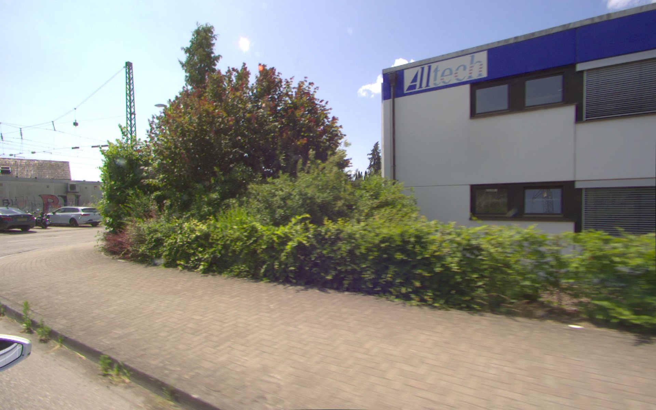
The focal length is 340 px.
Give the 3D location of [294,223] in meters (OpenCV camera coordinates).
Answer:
(-0.62, 0.21, 6.08)

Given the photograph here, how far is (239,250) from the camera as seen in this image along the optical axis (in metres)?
6.46

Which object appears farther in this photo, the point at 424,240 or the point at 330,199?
the point at 330,199

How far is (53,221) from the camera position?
22444 millimetres

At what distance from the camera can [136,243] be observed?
28.3 feet

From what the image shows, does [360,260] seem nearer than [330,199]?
Yes

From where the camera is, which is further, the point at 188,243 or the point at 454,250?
the point at 188,243

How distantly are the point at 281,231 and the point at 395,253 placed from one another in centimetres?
220

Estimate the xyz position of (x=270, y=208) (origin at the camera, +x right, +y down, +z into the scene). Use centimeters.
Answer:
(-122, -6, 704)

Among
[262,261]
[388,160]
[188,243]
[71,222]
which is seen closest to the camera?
[262,261]

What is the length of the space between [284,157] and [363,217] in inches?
122

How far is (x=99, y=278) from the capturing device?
6.58 meters

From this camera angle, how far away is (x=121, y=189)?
10.6m

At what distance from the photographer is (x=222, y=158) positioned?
29.1 ft

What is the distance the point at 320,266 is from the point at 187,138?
5414 millimetres

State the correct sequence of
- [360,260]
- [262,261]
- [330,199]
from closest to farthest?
[360,260] < [262,261] < [330,199]

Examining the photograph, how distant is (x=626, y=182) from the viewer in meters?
8.14

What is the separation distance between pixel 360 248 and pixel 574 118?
7.35m

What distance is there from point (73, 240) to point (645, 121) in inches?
873

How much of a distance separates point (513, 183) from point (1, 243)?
67.6 feet

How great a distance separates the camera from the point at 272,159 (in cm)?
969

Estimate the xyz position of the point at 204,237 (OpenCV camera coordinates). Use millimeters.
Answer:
(-2601, 522, 7037)

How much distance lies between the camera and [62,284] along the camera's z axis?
20.2 ft
